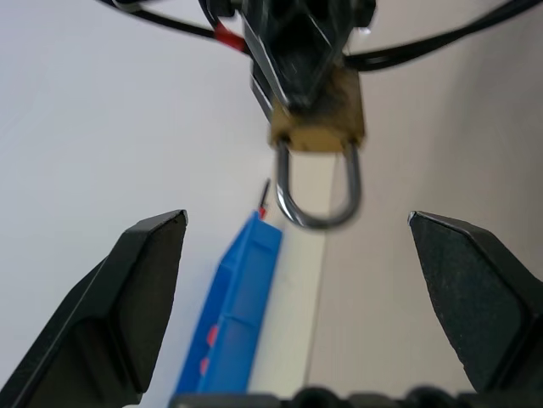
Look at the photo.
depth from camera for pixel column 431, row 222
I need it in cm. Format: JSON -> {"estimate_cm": 9.3}
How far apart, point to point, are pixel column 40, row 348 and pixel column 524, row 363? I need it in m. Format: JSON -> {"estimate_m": 0.088}
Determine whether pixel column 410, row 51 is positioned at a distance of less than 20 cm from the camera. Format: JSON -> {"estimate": true}
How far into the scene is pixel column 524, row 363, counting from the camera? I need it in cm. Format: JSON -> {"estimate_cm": 6.2}
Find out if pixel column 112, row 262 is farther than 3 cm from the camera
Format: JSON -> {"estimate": true}
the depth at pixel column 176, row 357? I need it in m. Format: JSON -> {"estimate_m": 0.576}
